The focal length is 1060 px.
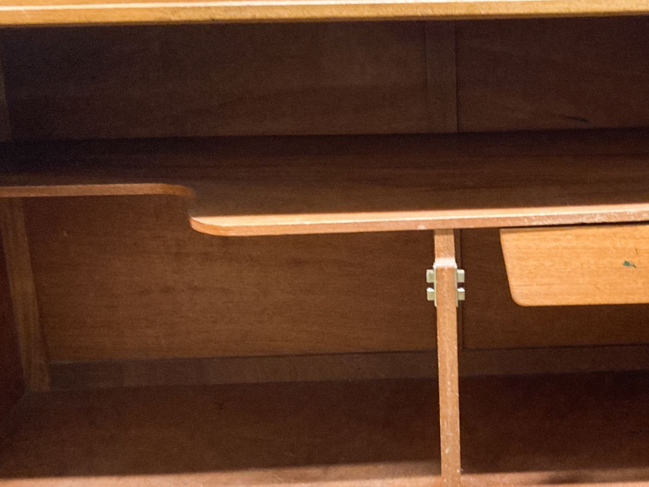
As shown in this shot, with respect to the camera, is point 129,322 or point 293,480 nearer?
point 293,480

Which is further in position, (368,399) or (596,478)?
(368,399)

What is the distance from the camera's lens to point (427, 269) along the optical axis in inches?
64.2

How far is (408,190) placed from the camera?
4.10ft

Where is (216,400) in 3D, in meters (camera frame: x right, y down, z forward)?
(-0.16, 0.24, 1.65)

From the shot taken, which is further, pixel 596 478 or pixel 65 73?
pixel 65 73

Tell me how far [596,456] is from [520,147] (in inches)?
17.0

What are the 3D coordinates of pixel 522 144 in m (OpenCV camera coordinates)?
(0.27, -0.14, 1.45)

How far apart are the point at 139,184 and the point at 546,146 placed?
53 cm

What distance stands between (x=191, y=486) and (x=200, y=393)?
0.91ft

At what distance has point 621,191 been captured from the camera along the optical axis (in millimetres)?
1191

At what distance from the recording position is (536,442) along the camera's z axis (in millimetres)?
1447

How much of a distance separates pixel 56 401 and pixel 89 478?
0.26 m

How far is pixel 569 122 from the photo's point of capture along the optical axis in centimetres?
152

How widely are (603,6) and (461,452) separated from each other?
0.67 m

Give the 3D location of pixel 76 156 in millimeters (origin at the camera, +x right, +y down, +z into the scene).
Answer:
(-327, -115, 1481)

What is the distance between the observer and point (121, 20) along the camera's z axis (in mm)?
1095

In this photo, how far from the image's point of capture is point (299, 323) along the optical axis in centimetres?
167

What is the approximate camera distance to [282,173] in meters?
1.37

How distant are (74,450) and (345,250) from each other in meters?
0.48

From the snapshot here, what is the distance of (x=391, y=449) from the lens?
1.46m
